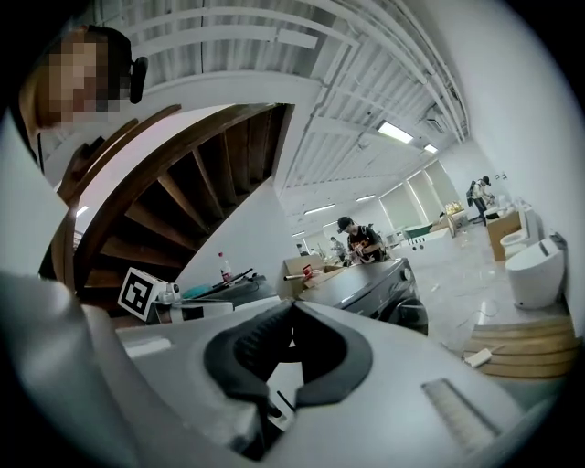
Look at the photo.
The difference in camera distance, pixel 326,170 minus pixel 346,139, is 0.82 meters.
Of pixel 174,264 and pixel 210,271, the camera is closer to pixel 174,264.
For pixel 246,292 versus pixel 168,266, closer to the camera is pixel 246,292.
A string stretched from pixel 246,292 to pixel 210,271 would measure 1.37 meters.
Seen from the camera, pixel 223,178 lies at a depth of 1.31 meters.
The actual distance between pixel 168,266 and pixel 174,264 is close to 0.12 meters.
